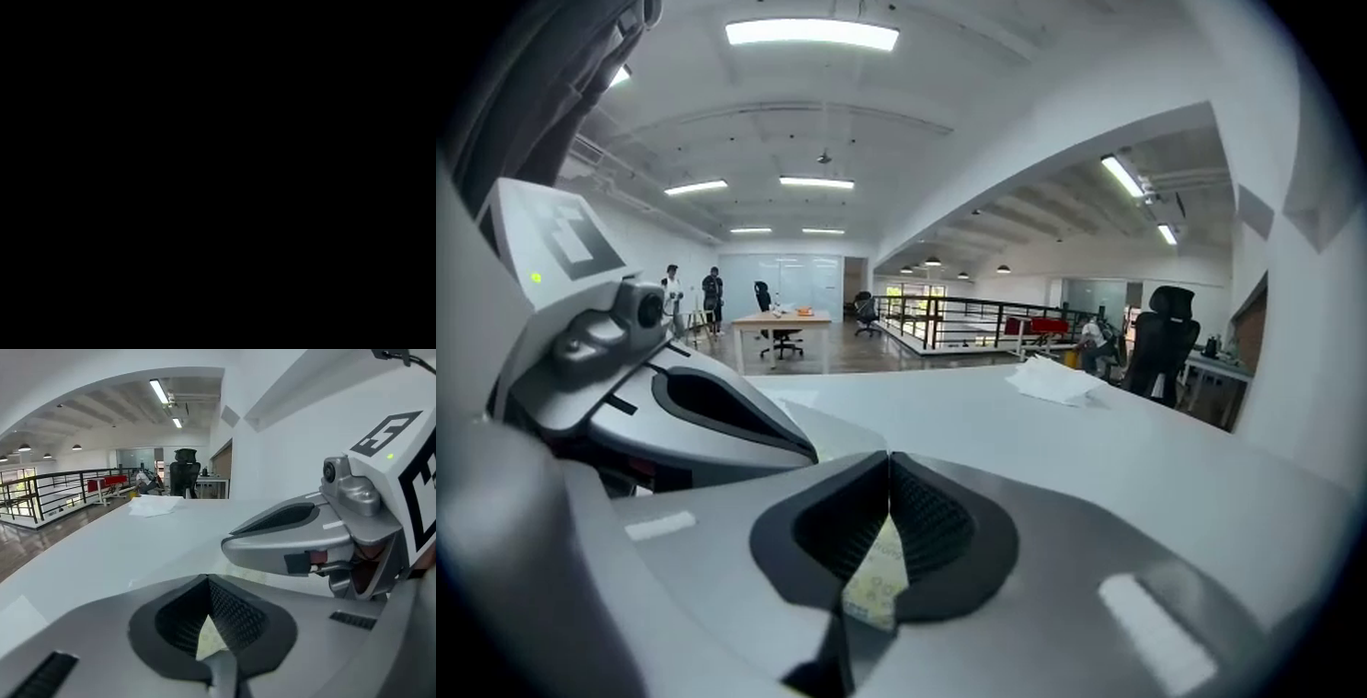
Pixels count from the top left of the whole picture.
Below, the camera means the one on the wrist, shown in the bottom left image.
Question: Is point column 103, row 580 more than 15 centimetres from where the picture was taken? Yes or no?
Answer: Yes

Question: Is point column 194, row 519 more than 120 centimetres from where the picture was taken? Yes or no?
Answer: No

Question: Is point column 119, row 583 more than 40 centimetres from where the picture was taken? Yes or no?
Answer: No

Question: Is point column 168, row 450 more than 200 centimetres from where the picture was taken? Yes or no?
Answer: Yes

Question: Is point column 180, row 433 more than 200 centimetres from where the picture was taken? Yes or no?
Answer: Yes

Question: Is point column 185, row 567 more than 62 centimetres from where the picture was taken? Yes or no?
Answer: No

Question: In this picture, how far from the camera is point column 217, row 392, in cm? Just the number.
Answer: 266.8

